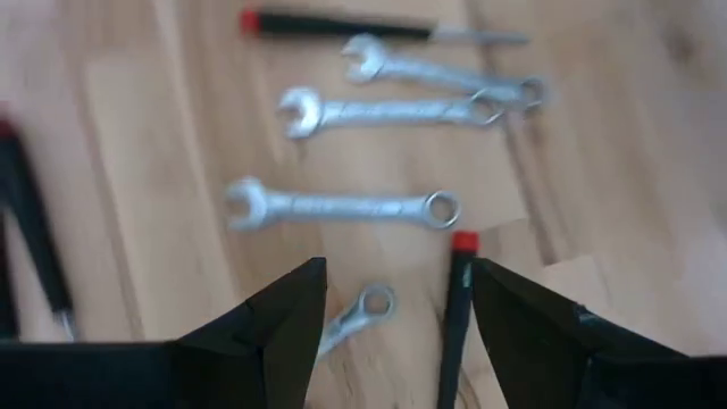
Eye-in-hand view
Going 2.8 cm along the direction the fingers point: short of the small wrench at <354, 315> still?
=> yes
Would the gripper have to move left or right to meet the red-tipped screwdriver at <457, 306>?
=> Right, no doubt.
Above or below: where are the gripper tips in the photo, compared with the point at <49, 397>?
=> The gripper tips appear above the point at <49, 397> in the photo.
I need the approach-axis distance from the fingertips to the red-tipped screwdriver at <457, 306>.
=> 0.071 m in the pointing direction.
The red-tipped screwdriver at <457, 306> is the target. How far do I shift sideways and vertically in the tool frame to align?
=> It's 0.039 m to the right and 0.064 m down in the gripper's frame.
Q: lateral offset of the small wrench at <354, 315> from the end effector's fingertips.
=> That's 0.016 m to the left.
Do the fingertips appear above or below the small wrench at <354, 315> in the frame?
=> In the frame, the fingertips are above the small wrench at <354, 315>.
